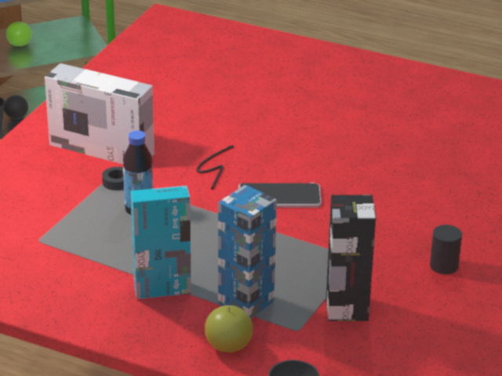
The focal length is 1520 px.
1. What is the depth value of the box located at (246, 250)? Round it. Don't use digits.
two hundred forty-six centimetres
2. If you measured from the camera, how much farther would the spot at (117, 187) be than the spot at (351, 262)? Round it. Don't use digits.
thirty-eight centimetres
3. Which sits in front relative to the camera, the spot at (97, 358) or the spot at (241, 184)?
the spot at (97, 358)
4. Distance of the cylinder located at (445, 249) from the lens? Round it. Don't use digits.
two hundred sixty-two centimetres
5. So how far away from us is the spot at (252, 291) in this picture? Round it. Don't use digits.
two hundred fifty-one centimetres
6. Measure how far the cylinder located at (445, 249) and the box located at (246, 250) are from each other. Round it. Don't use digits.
thirty-eight centimetres
